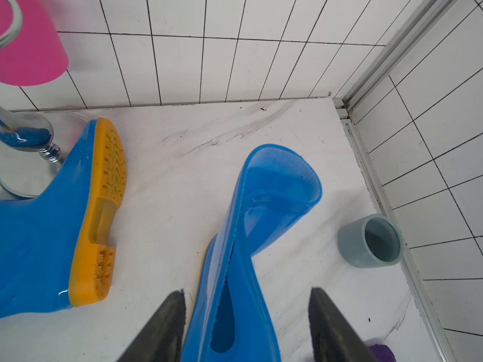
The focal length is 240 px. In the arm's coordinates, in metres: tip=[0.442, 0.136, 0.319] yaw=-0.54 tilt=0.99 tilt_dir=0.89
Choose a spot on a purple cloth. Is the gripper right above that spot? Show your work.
Purple cloth: at (381, 350)
Going straight down, the gripper lands at: (207, 308)
Offset right in the picture ≈ 0.274 m
Offset up in the picture ≈ -0.052 m
Picture right, in the arm's axes = (cos(yaw), sin(yaw)) = (cos(-0.54), sin(-0.54)) = (0.858, -0.514)
Picture up, in the arm's axes = (-sin(yaw), cos(yaw)) = (0.514, 0.858)
Move = offset right × picture right + offset up × picture up = 0.274 × (0.858, -0.514) + (-0.052) × (0.514, 0.858) = (0.208, -0.185) m
Target = tip + move = (0.442, 0.136) + (0.208, -0.185) = (0.650, -0.049) m
Distance to move = √(0.208² + (-0.185)²) = 0.278 m
Lined up (within 0.02 m)? 0.278 ≥ 0.02, so no
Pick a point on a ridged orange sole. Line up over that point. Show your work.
Ridged orange sole: at (93, 254)
Going straight down, the gripper lands at: (207, 308)
Offset right in the picture ≈ -0.147 m
Offset up in the picture ≈ 0.052 m
Picture right, in the arm's axes = (cos(yaw), sin(yaw)) = (cos(-0.54), sin(-0.54)) = (0.858, -0.514)
Picture up, in the arm's axes = (-sin(yaw), cos(yaw)) = (0.514, 0.858)
Move = offset right × picture right + offset up × picture up = -0.147 × (0.858, -0.514) + 0.052 × (0.514, 0.858) = (-0.099, 0.120) m
Target = tip + move = (0.442, 0.136) + (-0.099, 0.120) = (0.343, 0.256) m
Distance to move = √((-0.099)² + 0.120²) = 0.156 m
Already lined up (within 0.02 m)? 0.156 ≥ 0.02, so no
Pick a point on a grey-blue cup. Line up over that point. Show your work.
Grey-blue cup: at (359, 246)
Going straight down, the gripper lands at: (207, 308)
Offset right in the picture ≈ 0.231 m
Offset up in the picture ≈ 0.082 m
Picture right, in the arm's axes = (cos(yaw), sin(yaw)) = (cos(-0.54), sin(-0.54)) = (0.858, -0.514)
Picture up, in the arm's axes = (-sin(yaw), cos(yaw)) = (0.514, 0.858)
Move = offset right × picture right + offset up × picture up = 0.231 × (0.858, -0.514) + 0.082 × (0.514, 0.858) = (0.240, -0.048) m
Target = tip + move = (0.442, 0.136) + (0.240, -0.048) = (0.682, 0.088) m
Distance to move = √(0.240² + (-0.048)²) = 0.245 m
Already lined up (within 0.02 m)? 0.245 ≥ 0.02, so no
